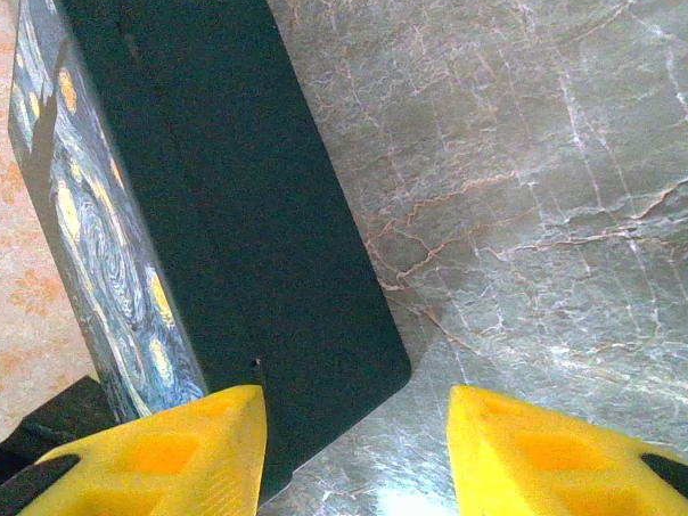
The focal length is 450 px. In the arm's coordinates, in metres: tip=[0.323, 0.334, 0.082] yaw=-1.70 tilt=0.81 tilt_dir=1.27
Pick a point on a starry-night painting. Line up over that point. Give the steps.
Starry-night painting: pixel (68, 160)
Where the gripper would land: (504, 308)
Gap right in the image ≈ -0.121 m
Gap up in the image ≈ 0.041 m
Image right, in the arm's axes = (cos(yaw), sin(yaw)) = (cos(-1.70), sin(-1.70)) = (-0.129, -0.992)
Image up, in the arm's axes = (-sin(yaw), cos(yaw)) = (0.992, -0.129)
Move = gap right × image right + gap up × image up = -0.121 × (-0.129, -0.992) + 0.041 × (0.992, -0.129) = (0.056, 0.115) m
Goal = tip + move = (0.323, 0.334) + (0.056, 0.115) = (0.379, 0.449) m
Length of the move = √(0.056² + 0.115²) = 0.128 m
Already lined up (within 0.02 m)? 0.128 ≥ 0.02, so no
